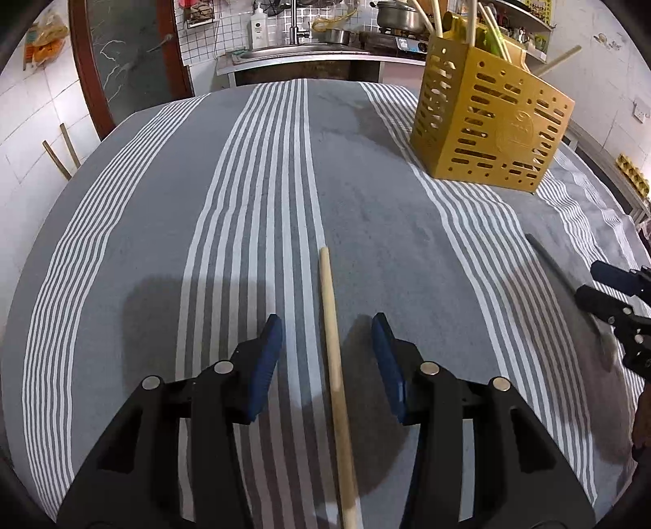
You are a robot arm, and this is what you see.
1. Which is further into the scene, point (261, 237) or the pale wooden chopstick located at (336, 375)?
Point (261, 237).
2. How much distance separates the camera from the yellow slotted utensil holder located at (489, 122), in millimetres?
156 millimetres.
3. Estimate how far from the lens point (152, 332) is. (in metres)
0.115 metres.
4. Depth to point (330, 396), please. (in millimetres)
104 millimetres.
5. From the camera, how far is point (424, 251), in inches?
6.1 inches.
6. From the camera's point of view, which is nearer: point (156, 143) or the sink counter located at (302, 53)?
Point (156, 143).
